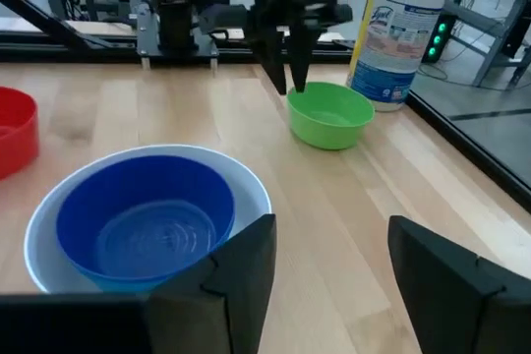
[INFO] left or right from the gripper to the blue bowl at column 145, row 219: left
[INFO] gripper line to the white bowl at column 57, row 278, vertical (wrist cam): down by 8 centimetres
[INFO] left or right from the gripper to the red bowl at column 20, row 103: left
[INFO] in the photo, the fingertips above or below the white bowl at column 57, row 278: above
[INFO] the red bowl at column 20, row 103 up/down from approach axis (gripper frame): up by 1 centimetre
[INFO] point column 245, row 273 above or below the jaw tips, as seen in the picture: below
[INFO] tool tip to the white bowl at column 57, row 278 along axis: 7 centimetres
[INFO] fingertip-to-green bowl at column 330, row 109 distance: 40 centimetres
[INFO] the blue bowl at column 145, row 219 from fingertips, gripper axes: left by 15 centimetres, down by 8 centimetres, forward by 15 centimetres
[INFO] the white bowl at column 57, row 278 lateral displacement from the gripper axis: left by 17 centimetres
